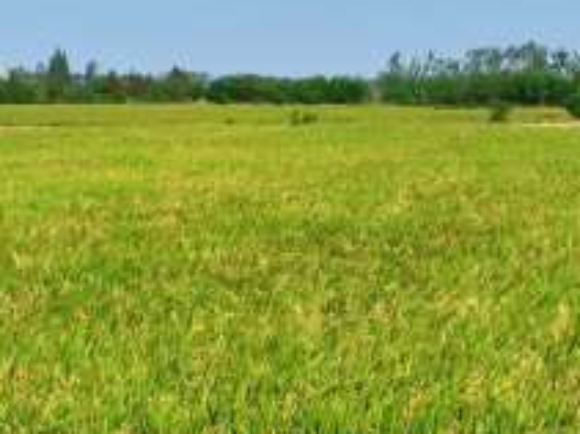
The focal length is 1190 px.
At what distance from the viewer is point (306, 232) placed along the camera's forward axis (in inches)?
673

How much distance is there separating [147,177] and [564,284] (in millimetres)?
17797

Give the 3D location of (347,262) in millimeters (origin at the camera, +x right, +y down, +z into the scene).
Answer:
(616, 515, 13604)

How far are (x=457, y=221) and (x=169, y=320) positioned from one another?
35.2 ft

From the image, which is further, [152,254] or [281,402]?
[152,254]

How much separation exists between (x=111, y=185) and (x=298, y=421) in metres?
19.6

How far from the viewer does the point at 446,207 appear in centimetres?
2227

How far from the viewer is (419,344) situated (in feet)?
27.5

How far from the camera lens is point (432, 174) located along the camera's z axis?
1318 inches

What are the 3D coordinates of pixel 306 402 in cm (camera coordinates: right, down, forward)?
(9, 103, 668)

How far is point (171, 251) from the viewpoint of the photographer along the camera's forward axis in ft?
46.0

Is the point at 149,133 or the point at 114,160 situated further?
the point at 149,133

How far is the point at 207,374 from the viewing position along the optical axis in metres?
7.22

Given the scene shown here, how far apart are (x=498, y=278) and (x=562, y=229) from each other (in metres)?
6.28

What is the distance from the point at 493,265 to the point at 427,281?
172cm

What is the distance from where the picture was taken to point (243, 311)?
9.82 meters

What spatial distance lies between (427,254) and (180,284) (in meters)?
4.33

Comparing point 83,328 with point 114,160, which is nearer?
point 83,328

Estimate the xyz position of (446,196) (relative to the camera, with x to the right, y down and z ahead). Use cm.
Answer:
(308, -37, 2524)

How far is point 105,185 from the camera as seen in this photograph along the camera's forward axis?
84.0 feet

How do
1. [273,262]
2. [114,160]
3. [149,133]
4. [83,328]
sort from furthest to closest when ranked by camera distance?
[149,133] → [114,160] → [273,262] → [83,328]

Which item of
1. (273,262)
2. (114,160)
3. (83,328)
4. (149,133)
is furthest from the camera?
(149,133)

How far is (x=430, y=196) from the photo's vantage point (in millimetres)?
25101
